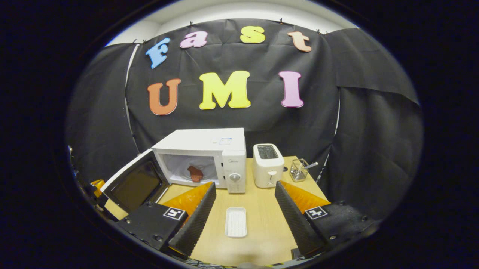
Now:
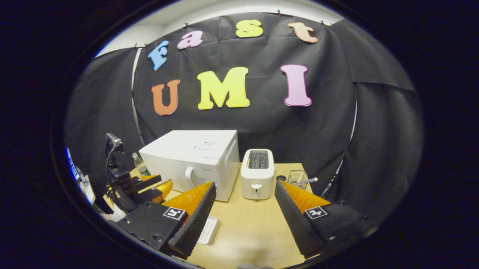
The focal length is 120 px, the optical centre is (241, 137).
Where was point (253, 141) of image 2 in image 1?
[253, 138]
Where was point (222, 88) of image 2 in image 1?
[224, 90]
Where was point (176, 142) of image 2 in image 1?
[192, 139]
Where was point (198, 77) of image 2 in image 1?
[200, 77]
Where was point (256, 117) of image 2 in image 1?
[256, 117]
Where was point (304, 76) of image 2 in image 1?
[298, 81]
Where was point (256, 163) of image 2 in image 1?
[266, 154]
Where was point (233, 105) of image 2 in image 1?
[235, 106]
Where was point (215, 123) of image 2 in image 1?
[216, 122]
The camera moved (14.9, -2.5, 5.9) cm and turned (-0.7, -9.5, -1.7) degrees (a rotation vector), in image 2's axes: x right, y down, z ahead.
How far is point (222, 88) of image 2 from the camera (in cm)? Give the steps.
Same point in image 1: (224, 90)
Lens distortion: too large to triangulate
Depth: about 73.2 cm
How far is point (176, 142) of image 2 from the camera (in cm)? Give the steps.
Same point in image 1: (192, 139)
Lens distortion: too large to triangulate
Depth: about 48.5 cm
